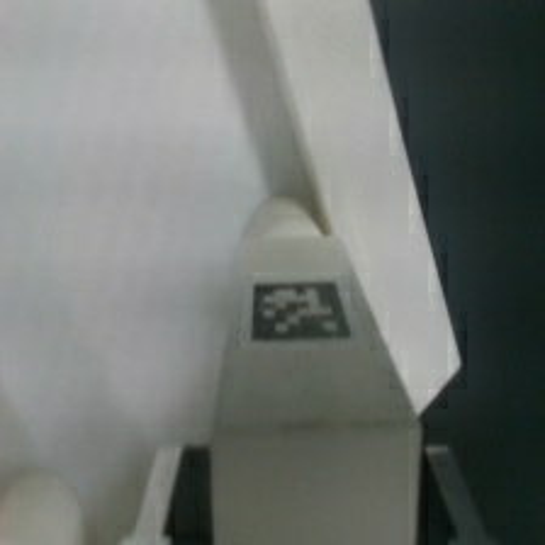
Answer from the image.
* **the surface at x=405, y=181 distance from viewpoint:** 4.8 inches
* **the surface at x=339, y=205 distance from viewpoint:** 4.8 inches
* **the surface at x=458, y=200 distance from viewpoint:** 6.2 inches
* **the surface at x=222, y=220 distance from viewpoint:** 5.8 inches
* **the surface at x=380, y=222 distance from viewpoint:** 4.9 inches
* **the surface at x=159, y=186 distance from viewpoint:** 5.6 inches
